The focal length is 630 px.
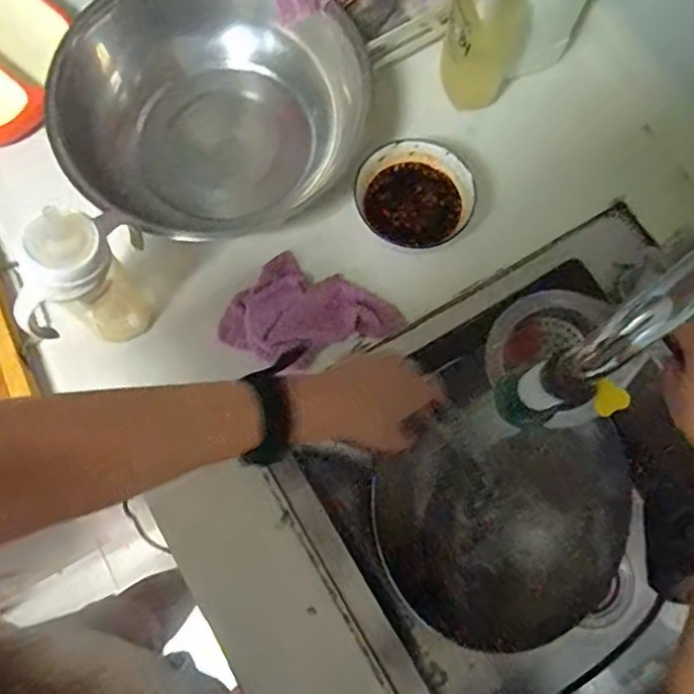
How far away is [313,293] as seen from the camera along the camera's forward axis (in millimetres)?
588

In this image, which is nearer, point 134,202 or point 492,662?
point 134,202

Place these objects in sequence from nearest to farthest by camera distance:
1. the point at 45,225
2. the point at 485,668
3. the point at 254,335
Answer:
1. the point at 45,225
2. the point at 254,335
3. the point at 485,668

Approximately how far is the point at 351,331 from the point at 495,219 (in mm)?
193

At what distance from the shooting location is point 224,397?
400mm

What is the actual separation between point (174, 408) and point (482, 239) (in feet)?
1.24

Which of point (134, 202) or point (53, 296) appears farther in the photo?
point (134, 202)

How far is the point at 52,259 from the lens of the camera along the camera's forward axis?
1.502ft

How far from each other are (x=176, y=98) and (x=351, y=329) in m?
0.33

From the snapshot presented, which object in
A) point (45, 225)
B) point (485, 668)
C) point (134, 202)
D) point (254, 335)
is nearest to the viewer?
point (45, 225)

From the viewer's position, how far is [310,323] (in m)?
0.59

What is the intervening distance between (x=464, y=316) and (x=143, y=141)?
1.222ft

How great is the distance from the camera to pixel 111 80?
61.1 cm

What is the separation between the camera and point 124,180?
2.104 feet

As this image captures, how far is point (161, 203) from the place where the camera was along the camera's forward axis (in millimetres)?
661

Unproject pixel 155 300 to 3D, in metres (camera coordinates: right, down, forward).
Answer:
(-0.189, -0.046, 0.622)

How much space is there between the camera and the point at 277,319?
58.5 centimetres

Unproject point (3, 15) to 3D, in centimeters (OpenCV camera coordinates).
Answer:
(-39.1, -37.7, 71.9)

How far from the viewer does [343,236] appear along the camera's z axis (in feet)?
2.04

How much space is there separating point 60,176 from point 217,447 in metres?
0.45

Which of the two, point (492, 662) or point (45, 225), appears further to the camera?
point (492, 662)

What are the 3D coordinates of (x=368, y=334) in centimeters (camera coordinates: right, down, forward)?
(2.1, -1.2, 60.6)

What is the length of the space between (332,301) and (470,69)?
269 millimetres
